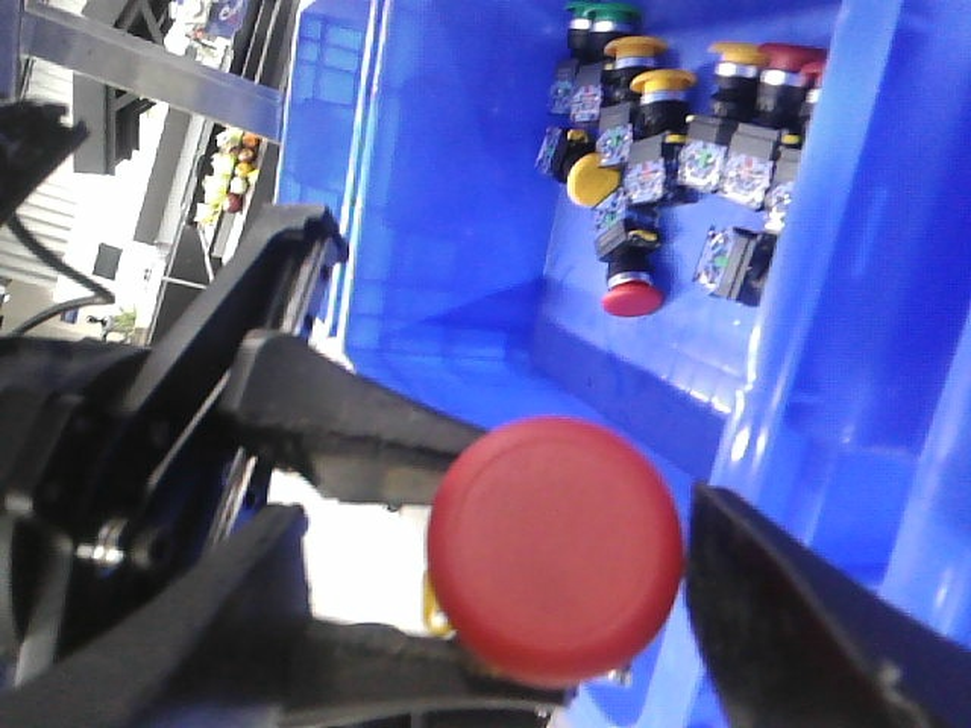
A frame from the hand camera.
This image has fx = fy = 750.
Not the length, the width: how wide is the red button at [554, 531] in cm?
3.4 cm
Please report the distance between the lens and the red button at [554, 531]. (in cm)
9.9 cm
